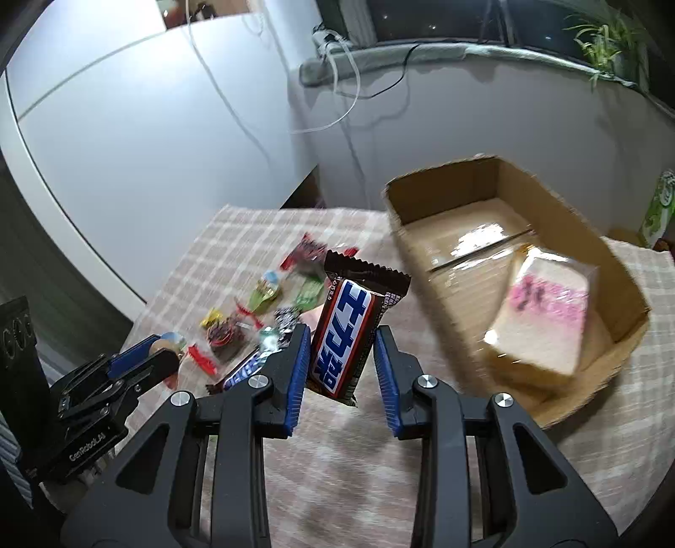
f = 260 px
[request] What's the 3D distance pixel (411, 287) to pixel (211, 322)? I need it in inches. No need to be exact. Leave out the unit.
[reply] 9
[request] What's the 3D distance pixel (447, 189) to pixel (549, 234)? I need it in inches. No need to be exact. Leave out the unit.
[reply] 5
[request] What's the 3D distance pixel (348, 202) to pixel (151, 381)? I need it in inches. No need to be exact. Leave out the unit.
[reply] 31
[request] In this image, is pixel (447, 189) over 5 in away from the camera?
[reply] yes
